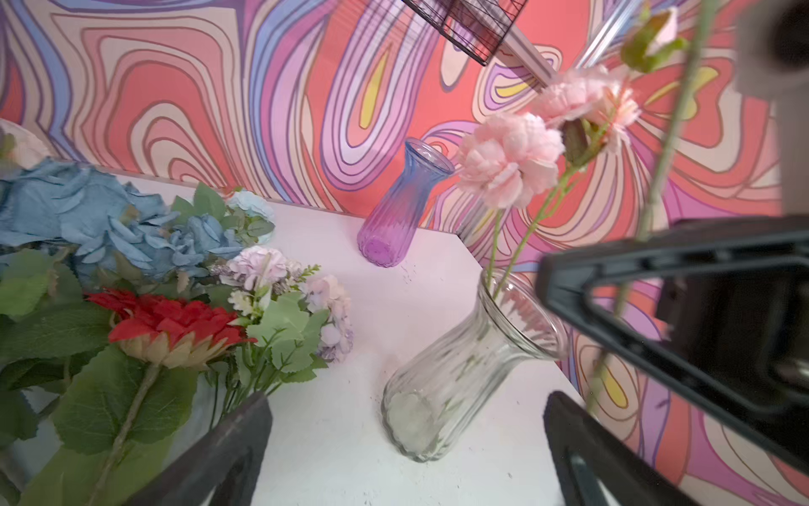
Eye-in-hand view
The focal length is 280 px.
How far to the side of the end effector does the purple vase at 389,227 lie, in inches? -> Left: 1.1 in
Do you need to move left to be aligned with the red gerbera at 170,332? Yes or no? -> Yes
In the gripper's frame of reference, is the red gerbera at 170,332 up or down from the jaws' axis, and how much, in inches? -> Down: 1.6 in
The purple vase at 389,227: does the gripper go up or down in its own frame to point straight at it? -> Down
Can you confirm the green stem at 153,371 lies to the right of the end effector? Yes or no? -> No
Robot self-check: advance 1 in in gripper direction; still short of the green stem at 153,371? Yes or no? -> Yes
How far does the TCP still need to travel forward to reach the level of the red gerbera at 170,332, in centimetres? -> ~8.2 cm
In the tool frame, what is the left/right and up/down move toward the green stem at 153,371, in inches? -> Left: 6.9 in / down: 2.8 in
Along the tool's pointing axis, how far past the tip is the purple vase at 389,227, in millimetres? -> ~430 mm
